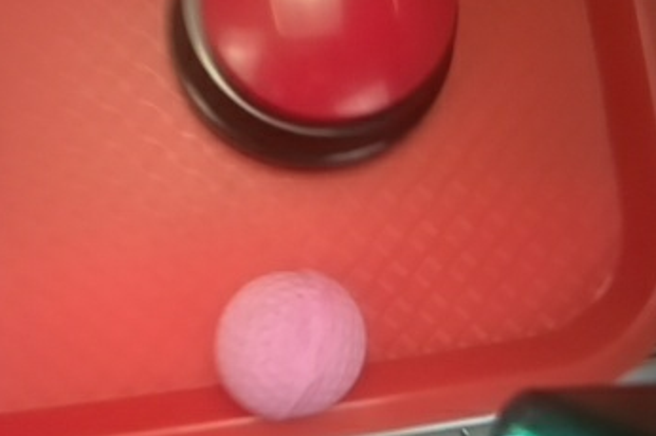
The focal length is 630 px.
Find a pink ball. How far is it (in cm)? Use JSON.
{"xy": [292, 334], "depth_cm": 16.0}
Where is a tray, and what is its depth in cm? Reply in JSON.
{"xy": [512, 253], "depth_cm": 20.3}
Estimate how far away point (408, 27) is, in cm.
17.1
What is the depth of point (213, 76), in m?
0.175
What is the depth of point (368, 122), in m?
0.178
